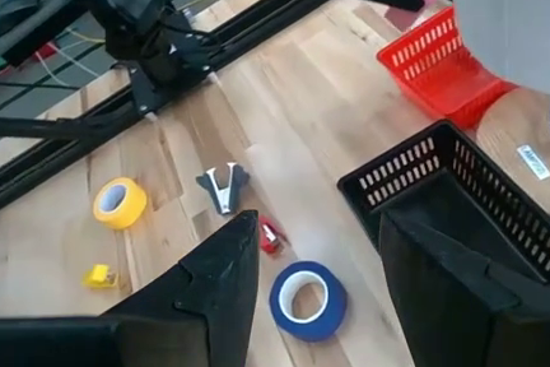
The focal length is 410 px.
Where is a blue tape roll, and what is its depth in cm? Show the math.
Location: (313, 328)
Edges: (275, 280), (341, 320)
Size in the image = sqrt((341 - 275)^2 + (320 - 280)^2) = 77 px
Physical size ≈ 6.4 cm
Distance from the camera = focal length * physical size / size in the image = 410 * 6.4 / 77 = 34.1 cm
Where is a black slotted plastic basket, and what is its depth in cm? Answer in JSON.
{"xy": [433, 180], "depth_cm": 37.6}
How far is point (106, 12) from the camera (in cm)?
48.9
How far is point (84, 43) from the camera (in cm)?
290.7
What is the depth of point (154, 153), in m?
0.56
